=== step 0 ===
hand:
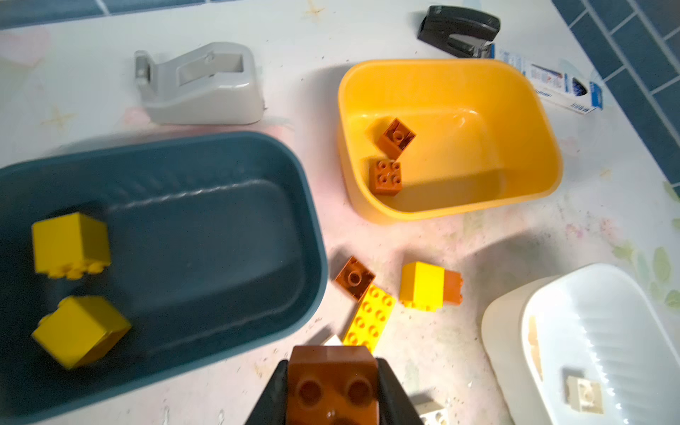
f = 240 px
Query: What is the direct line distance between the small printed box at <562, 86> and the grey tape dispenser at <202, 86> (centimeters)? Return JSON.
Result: {"value_cm": 50.7}
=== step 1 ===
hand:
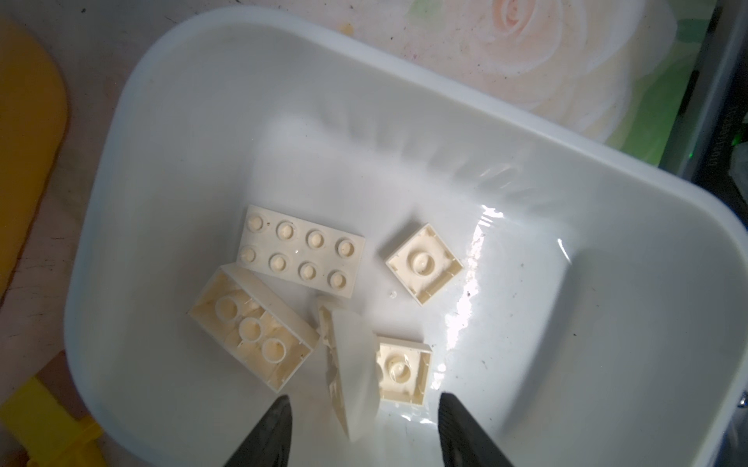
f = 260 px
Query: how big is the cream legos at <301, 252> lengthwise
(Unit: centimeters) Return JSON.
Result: {"value_cm": 6.3}
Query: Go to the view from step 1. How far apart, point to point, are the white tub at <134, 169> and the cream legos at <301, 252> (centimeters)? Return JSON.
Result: {"value_cm": 7.2}
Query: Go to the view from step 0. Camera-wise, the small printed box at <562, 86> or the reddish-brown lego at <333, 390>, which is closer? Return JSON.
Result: {"value": "reddish-brown lego"}
